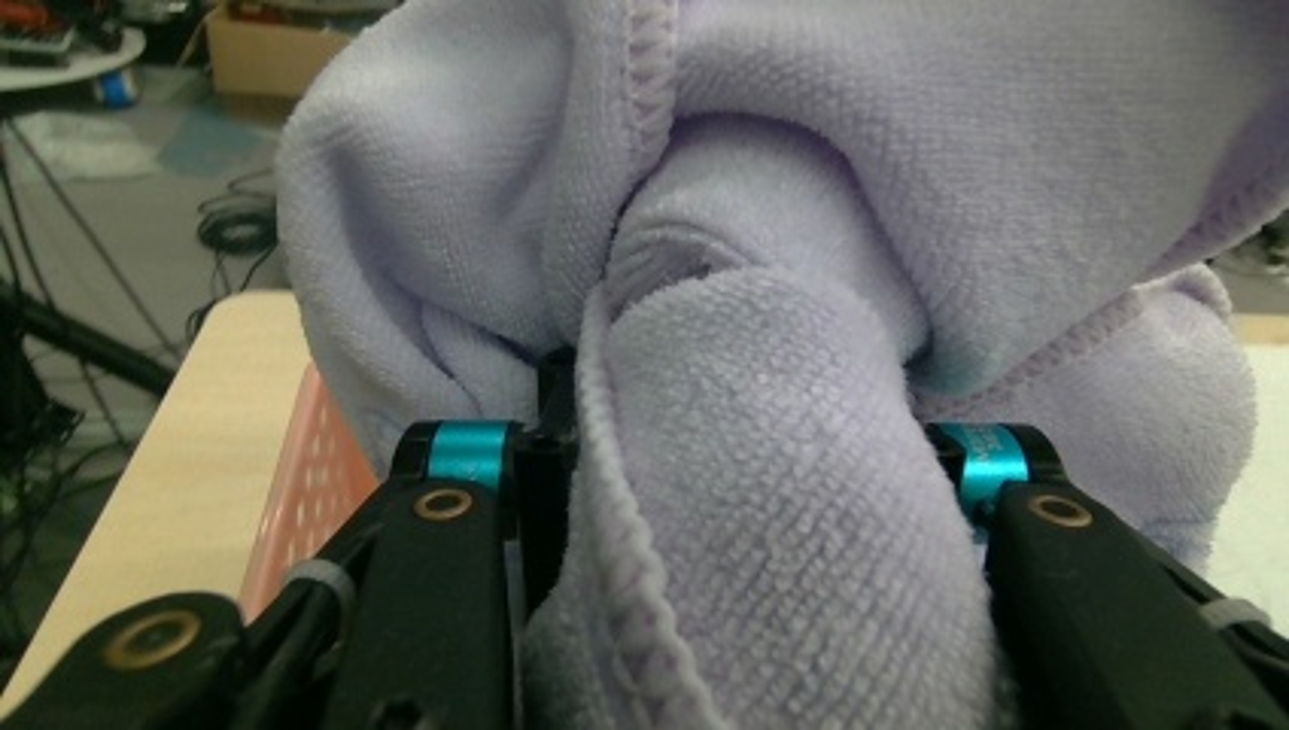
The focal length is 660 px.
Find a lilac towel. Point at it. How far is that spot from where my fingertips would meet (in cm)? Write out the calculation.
Where the fingertips would meet: at (705, 401), depth ≈ 11.2 cm
Lilac towel: at (852, 214), depth ≈ 8.0 cm
Ahead = object depth − fingertip depth = 8.0 − 11.2 = -3.2 cm
Right of the fingertips ≈ 1.5 cm
Down from the fingertips ≈ -2.5 cm
Total distance = √(ahead² + right² + down²) = √((-3.2)² + 1.5² + (-2.5)²) = 4.3 cm
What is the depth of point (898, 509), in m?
0.06
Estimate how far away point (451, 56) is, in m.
0.10
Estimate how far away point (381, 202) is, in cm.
9.3
